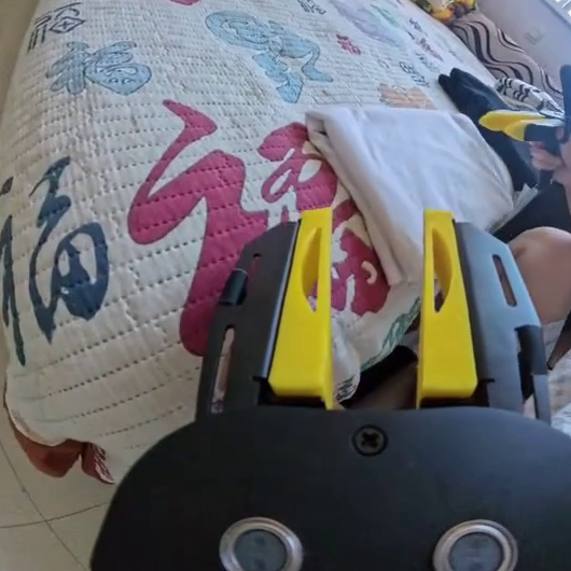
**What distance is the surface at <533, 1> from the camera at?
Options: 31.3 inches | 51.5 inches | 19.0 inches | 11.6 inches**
31.3 inches

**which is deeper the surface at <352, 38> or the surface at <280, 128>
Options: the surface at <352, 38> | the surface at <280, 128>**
the surface at <352, 38>

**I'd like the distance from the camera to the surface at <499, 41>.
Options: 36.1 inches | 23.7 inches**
36.1 inches

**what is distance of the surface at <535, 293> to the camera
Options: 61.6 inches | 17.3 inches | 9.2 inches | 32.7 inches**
17.3 inches

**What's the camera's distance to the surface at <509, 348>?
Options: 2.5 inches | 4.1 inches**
2.5 inches

